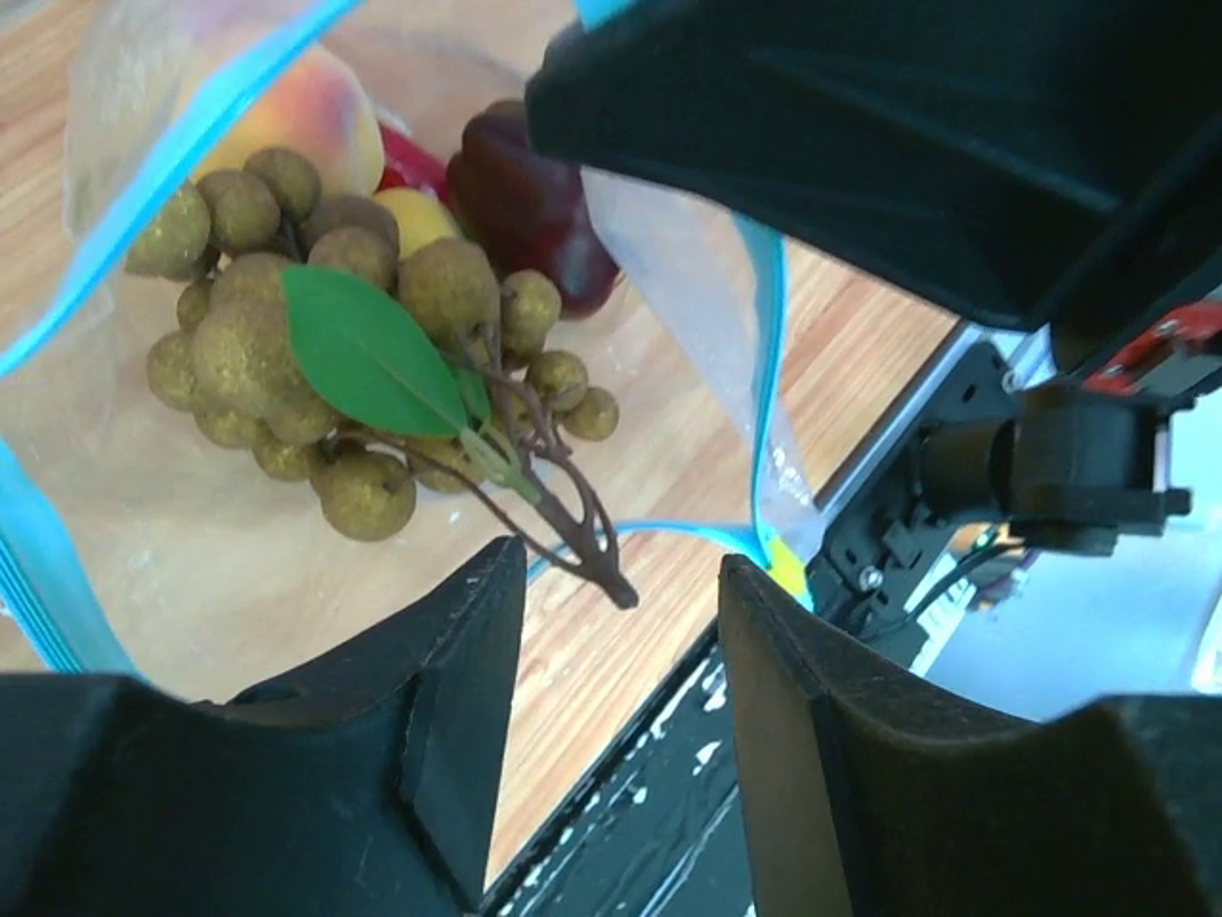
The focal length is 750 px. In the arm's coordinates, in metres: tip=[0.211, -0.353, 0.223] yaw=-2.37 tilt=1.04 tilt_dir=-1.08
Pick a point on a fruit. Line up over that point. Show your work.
Fruit: pixel (172, 243)
Where the gripper would land: (427, 543)
Offset right in the picture ≈ -0.091 m
Offset up in the picture ≈ 0.072 m
Picture right, in the arm's axes = (cos(yaw), sin(yaw)) = (cos(-2.37), sin(-2.37)) = (-0.717, -0.697)
Picture up, in the arm's axes = (-sin(yaw), cos(yaw)) = (0.697, -0.717)
Move = offset right * picture right + offset up * picture up = -0.091 * (-0.717, -0.697) + 0.072 * (0.697, -0.717) = (0.115, 0.012) m
New position = tip + move = (0.211, -0.353) + (0.115, 0.012) = (0.326, -0.341) m
Distance to move = sqrt(0.115^2 + 0.012^2) = 0.116 m
Lined up before moving (within 0.02 m)? 0.116 >= 0.02, so no
